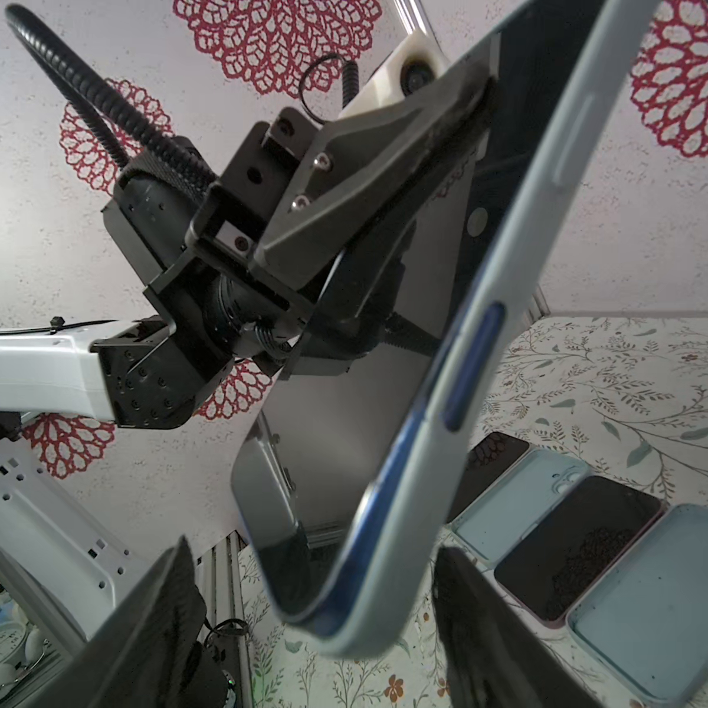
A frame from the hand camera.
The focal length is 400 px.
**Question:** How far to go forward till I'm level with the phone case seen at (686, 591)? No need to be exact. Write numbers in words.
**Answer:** five inches

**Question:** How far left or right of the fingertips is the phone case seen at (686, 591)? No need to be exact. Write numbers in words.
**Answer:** right by eleven inches

